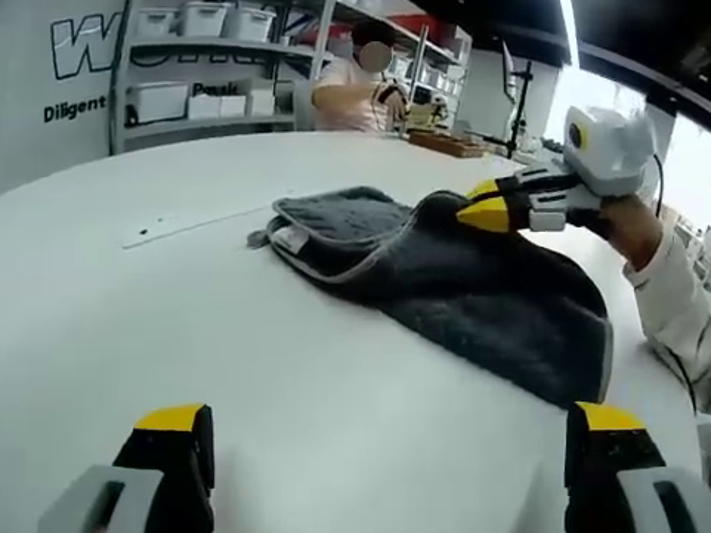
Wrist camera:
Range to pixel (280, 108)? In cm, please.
250.7
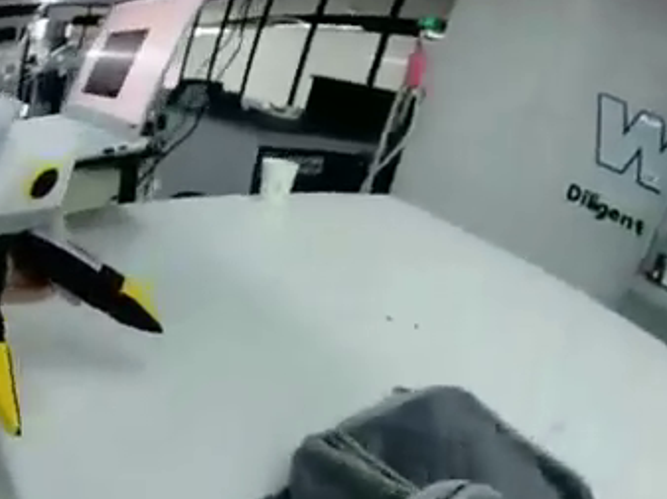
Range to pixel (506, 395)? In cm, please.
38.3
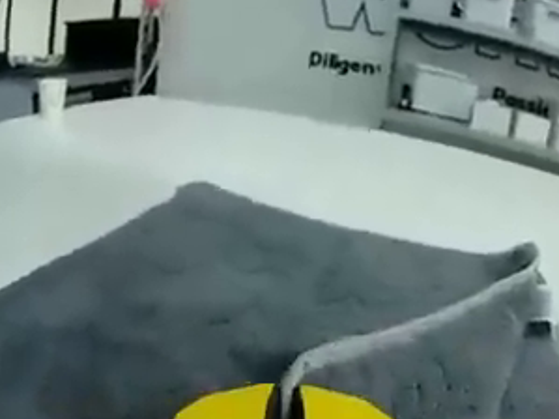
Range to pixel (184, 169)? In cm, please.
51.1
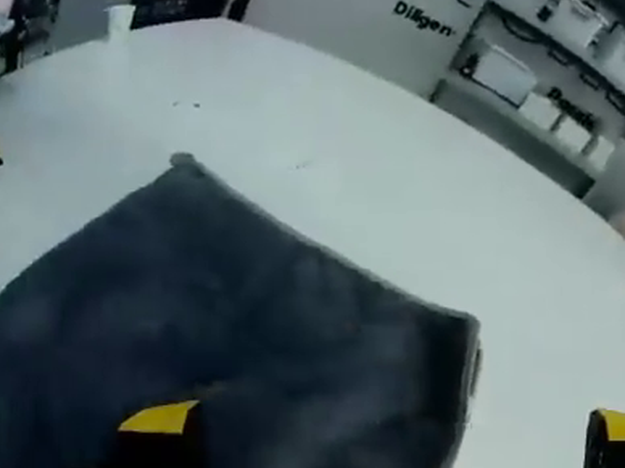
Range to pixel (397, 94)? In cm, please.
80.7
